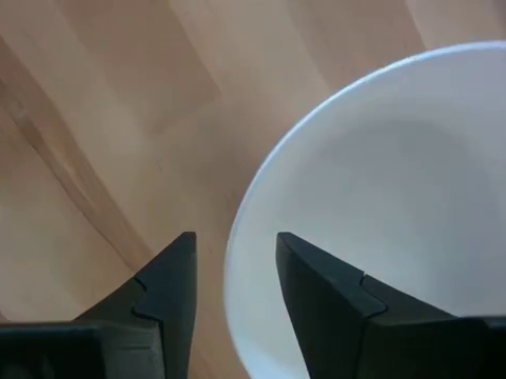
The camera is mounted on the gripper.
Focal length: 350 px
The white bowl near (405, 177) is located 3.8 in from the end effector's fingertips.
